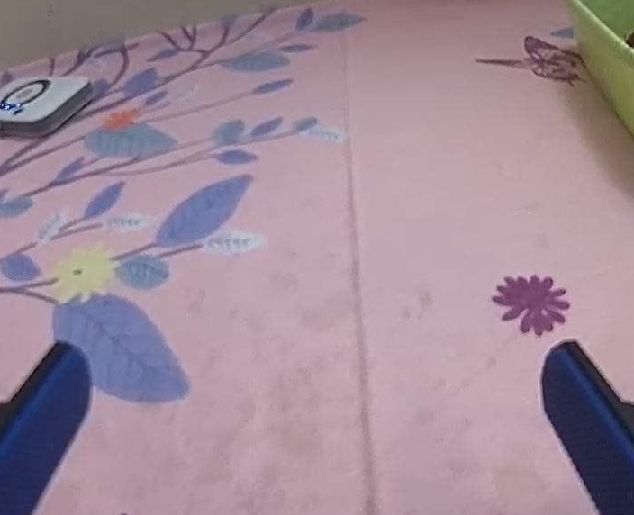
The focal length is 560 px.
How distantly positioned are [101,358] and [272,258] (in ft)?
0.244

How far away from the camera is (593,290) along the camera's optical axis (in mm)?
176

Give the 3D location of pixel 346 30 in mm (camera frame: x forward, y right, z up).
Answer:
(380, 22, 164)

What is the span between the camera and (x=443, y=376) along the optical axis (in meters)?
0.164

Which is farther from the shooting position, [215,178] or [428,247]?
[215,178]

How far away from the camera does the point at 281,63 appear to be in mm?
348

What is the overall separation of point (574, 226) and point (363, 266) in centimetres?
8.4

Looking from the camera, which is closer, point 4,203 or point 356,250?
point 356,250

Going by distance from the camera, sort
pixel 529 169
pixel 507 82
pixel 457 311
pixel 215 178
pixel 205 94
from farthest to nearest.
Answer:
pixel 205 94, pixel 507 82, pixel 215 178, pixel 529 169, pixel 457 311

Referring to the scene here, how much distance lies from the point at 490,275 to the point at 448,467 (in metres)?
0.074

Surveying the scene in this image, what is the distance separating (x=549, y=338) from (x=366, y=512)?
0.259ft

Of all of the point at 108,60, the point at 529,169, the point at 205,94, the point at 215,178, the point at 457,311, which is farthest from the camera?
the point at 108,60

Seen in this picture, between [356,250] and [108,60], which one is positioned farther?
[108,60]

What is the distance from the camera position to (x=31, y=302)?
0.212 meters

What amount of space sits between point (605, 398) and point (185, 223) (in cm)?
18.7

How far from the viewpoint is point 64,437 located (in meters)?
0.096

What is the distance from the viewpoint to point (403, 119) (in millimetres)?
273

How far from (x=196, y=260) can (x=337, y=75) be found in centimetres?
16.5

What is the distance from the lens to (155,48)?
0.406 metres

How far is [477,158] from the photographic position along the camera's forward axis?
241 mm

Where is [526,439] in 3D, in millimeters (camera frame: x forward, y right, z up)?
(144, 59, -52)

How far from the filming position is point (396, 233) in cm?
21.2

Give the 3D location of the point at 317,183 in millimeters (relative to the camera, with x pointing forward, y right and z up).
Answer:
(242, 0, 33)
